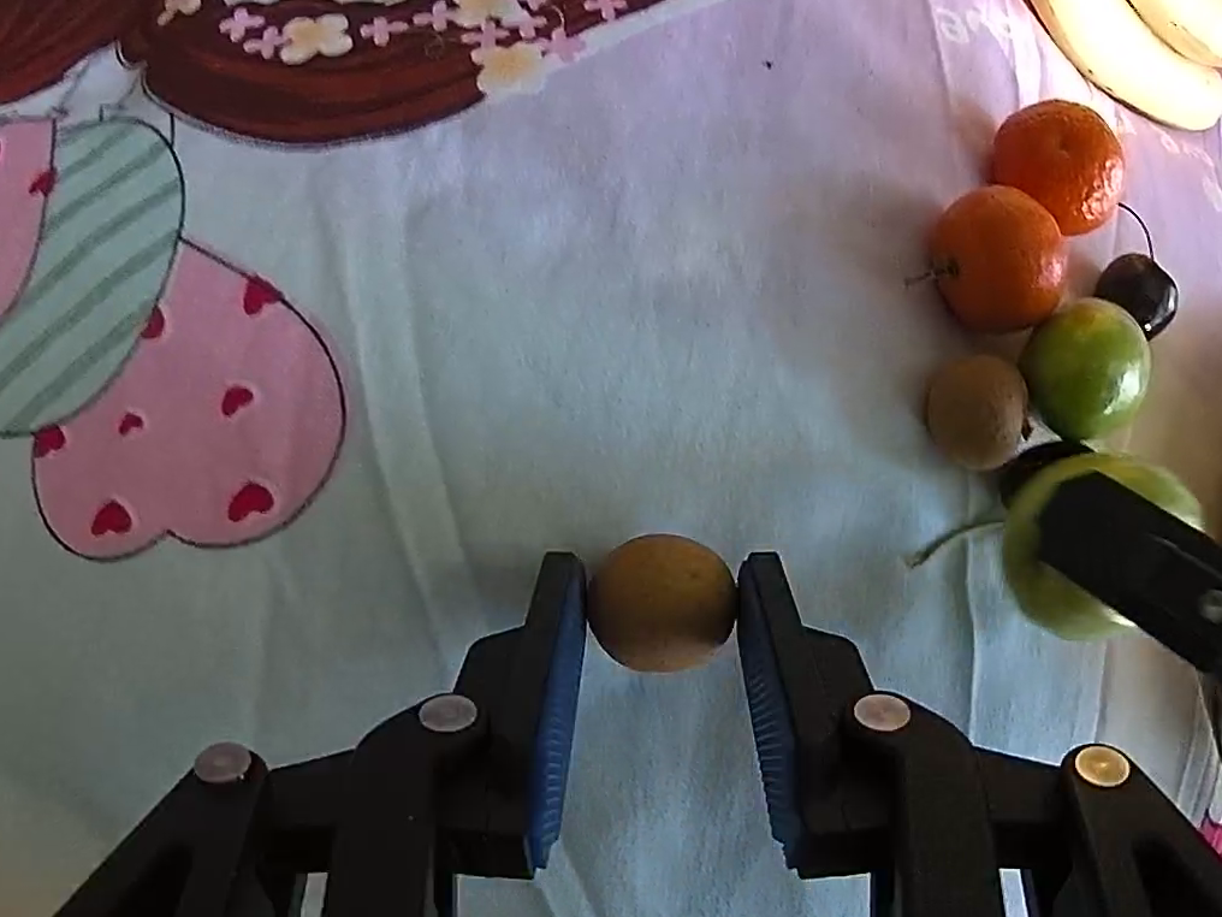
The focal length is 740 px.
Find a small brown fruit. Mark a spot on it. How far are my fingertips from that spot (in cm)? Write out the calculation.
Where the fingertips would meet: pixel (652, 579), depth ≈ 13.1 cm
Small brown fruit: pixel (665, 602), depth ≈ 11.2 cm
Ahead = object depth − fingertip depth = 11.2 − 13.1 = -1.9 cm
Right of the fingertips ≈ 0.2 cm
Down from the fingertips ≈ -0.1 cm
Straight-line distance = √(ahead² + right² + down²) = √((-1.9)² + 0.2² + (-0.1)²) = 1.9 cm
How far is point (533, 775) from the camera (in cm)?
7.2
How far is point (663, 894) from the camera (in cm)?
12.1
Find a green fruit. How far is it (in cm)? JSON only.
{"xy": [1086, 367], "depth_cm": 14.8}
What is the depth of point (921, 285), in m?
0.174
